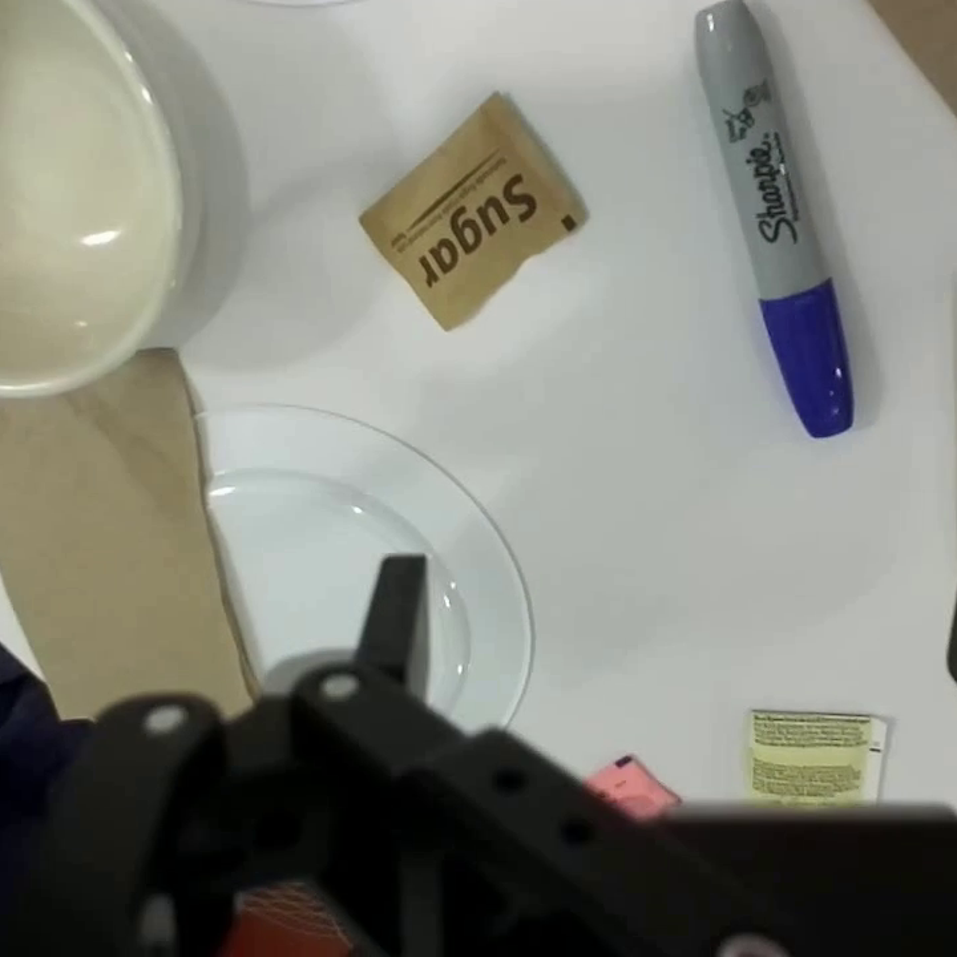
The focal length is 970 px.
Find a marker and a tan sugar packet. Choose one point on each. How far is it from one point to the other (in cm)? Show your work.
Marker: at (795, 287), depth ≈ 29.9 cm
Tan sugar packet: at (481, 208), depth ≈ 31.1 cm
Offset in the image plane ≈ 10.0 cm
Depth offset = 31.1 - 29.9 = 1.2 cm
Distance = sqrt(offset in the image plane^2 + depth offset^2) = sqrt(10.0^2 + 1.2^2) = 10.1 cm
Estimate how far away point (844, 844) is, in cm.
9.2
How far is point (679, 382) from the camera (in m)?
0.332
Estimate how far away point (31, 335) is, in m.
0.311
